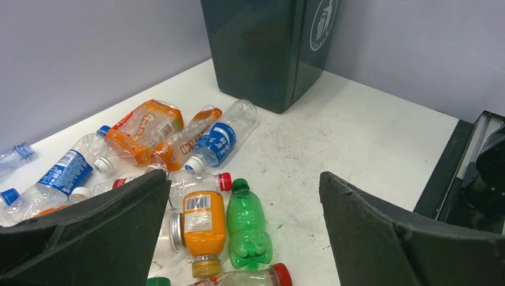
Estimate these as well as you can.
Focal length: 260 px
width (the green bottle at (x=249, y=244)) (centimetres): 6
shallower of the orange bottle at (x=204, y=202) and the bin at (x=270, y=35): orange bottle
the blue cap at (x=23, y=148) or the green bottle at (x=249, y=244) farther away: blue cap
